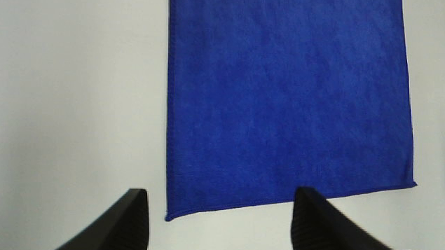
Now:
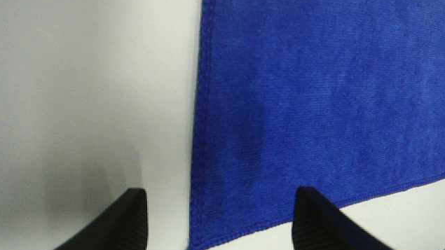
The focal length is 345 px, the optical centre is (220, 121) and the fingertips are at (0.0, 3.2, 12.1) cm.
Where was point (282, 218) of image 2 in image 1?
[224, 204]
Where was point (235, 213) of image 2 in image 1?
[193, 197]
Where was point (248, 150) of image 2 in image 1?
[197, 160]
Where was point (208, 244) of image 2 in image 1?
[178, 213]
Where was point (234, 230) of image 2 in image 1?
[193, 207]
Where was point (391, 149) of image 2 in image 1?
[299, 169]
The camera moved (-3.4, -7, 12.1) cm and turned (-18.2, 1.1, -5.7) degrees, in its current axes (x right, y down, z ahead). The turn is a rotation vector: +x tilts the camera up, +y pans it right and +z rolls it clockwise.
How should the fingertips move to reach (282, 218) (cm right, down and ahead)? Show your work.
Match in image 1: (224, 204)
Lens distortion: small
With the camera's turn undone = (224, 204) rotated by (18.2, -1.1, 5.7) degrees = (215, 93)
Parallax in y = 93 - 218 = -125 px
Pixels from centre = 93 - 121 = -28 px
Depth = (focal length * move down - pixels from centre * move ahead) / parallax = (345 * (-7) - (-28) * 12.1) / (-125) = (-2415 - (-338.8)) / (-125) = -2076.2 / (-125) = 16.6 cm
Right of the camera = (x - centre x) * depth / focal length = (282 - 220) * 16.6 / 345 = 3.0 cm
Down from the camera = (y - centre y) * depth / focal length = (218 - 121) * 16.6 / 345 = 4.7 cm
From the fingertips = (right, down, depth) - fingertips = (3.0, 4.7, 16.6) - (0.0, 3.2, 12.1) = (3.0, 1.5, 4.5) cm
Would closing now pinch that exact spot? no
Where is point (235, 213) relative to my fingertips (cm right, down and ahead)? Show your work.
Match in image 1: (193, 197)
Lens distortion: small
With the camera's turn undone = (193, 197) rotated by (18.2, -1.1, 5.7) degrees = (185, 83)
Parallax in y = 83 - 213 = -130 px
Pixels from centre = 83 - 121 = -38 px
Depth = (focal length * move down - pixels from centre * move ahead) / parallax = (345 * (-7) - (-38) * 12.1) / (-130) = (-2415 - (-459.8)) / (-130) = -1955.2 / (-130) = 15.0 cm
Right of the camera = (x - centre x) * depth / focal length = (235 - 220) * 15.0 / 345 = 0.7 cm
Down from the camera = (y - centre y) * depth / focal length = (213 - 121) * 15.0 / 345 = 4.0 cm
From the fingertips = (right, down, depth) - fingertips = (0.7, 4.0, 15.0) - (0.0, 3.2, 12.1) = (0.7, 0.8, 2.9) cm
Would closing now pinch that exact spot? no
